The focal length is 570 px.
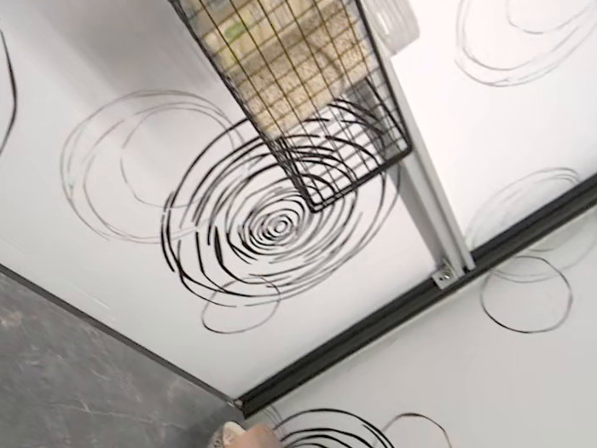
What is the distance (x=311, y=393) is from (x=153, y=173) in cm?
51.7

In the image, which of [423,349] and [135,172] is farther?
[423,349]

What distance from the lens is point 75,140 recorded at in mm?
532

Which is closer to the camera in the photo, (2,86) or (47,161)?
(2,86)

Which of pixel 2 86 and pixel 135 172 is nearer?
pixel 2 86

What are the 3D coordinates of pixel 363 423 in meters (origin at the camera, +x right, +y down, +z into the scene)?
(0.093, 0.291, 0.915)

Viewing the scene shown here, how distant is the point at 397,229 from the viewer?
2.749 feet

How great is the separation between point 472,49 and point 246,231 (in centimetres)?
31.6

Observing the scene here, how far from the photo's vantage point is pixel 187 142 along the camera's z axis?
589 millimetres

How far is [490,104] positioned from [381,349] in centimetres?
40.7

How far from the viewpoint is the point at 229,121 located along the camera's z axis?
1.946 feet

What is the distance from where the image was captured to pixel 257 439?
67.8 centimetres

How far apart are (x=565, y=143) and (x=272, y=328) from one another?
1.541 ft

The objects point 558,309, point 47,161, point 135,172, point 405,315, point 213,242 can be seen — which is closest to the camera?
point 47,161

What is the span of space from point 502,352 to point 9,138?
2.359ft

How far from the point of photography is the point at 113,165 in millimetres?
570

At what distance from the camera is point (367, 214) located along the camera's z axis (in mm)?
791

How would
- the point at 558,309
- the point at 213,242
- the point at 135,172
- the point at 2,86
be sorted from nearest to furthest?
the point at 2,86, the point at 135,172, the point at 213,242, the point at 558,309

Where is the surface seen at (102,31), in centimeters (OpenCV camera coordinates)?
(-16.9, -15.3, 47.3)

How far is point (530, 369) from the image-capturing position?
33.94 inches

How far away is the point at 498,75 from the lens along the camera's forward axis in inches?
27.59

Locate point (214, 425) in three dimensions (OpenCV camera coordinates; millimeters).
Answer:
(-124, 270, 807)

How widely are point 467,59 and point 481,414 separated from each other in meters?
0.468
